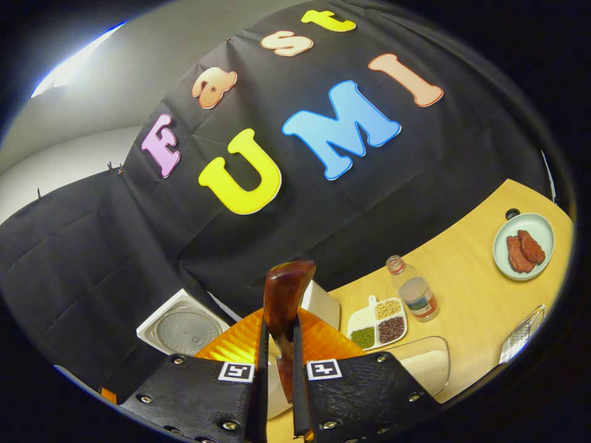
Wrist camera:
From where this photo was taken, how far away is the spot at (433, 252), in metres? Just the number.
0.512
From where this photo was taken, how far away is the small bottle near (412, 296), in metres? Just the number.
0.310
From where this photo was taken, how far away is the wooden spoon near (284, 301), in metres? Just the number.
0.097
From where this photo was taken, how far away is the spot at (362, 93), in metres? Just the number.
0.533
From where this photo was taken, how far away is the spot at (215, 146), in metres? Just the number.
0.753
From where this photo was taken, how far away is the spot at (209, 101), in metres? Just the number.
0.674
